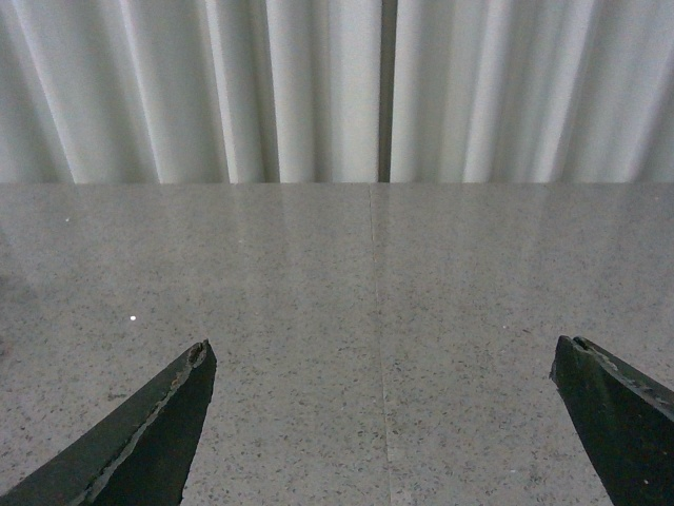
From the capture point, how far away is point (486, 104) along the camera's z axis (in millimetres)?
611

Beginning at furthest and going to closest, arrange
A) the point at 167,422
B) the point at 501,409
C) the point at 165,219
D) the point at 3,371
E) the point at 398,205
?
the point at 398,205
the point at 165,219
the point at 3,371
the point at 501,409
the point at 167,422

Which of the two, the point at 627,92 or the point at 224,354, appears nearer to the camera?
the point at 224,354

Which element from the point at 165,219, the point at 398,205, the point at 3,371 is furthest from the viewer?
the point at 398,205

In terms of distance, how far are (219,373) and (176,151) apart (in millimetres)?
466

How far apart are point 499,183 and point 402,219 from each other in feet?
0.695

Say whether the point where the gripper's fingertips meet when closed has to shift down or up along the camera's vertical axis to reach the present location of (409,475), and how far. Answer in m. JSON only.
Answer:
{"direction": "down", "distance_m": 0.106}

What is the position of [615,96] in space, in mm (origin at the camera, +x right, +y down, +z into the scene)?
(415, -241, 620)

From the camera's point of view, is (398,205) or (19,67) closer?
(398,205)

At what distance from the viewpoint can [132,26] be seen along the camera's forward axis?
22.01 inches

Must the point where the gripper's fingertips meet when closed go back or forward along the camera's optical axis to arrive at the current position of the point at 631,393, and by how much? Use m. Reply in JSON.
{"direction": "back", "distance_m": 0.024}

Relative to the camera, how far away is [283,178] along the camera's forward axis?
0.688m

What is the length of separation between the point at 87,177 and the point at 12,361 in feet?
1.452

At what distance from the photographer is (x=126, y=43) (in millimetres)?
594

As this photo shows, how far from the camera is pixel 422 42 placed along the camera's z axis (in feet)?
1.889

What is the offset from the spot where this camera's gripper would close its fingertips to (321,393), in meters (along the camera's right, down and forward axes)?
(-0.019, 0.074, 0.198)

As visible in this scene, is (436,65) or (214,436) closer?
(214,436)

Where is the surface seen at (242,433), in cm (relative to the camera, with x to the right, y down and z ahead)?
(-6.1, 11.4, 27.0)

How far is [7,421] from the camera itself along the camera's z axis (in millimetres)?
278

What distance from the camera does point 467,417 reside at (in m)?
0.279

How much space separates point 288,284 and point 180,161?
37.7 centimetres

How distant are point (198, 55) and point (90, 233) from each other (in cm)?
30.5

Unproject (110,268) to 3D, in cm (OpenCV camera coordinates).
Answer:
(-24.3, 1.1, 44.4)

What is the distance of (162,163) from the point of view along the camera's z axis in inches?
26.14

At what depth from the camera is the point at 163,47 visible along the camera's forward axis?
589mm

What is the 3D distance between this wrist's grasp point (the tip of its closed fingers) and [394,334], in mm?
257

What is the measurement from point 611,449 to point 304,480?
0.652 feet
